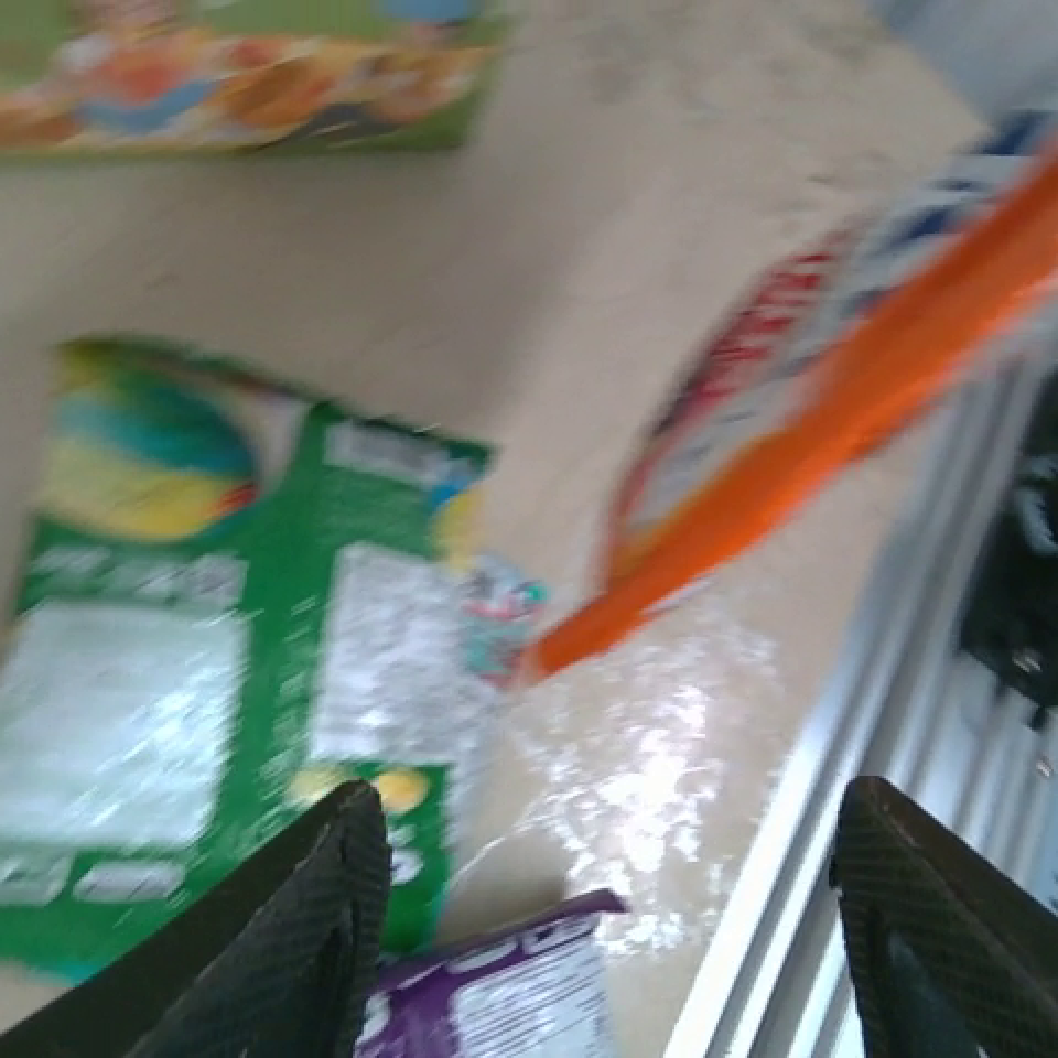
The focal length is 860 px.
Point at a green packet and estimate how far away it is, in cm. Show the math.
Position in the image: (239, 644)
Opposite edges: (13, 641), (459, 776)
Apparent span = sqrt((459 - 13)^2 + (776 - 641)^2) = 466 px
Real span ≈ 12.5 cm
Distance = focal length * real span / apparent span = 860 * 12.5 / 466 = 23.1 cm
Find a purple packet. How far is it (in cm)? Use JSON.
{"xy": [516, 990], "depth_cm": 26.1}
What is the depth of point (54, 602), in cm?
21.6
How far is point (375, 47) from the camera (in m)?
0.30
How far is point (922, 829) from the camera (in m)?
0.08
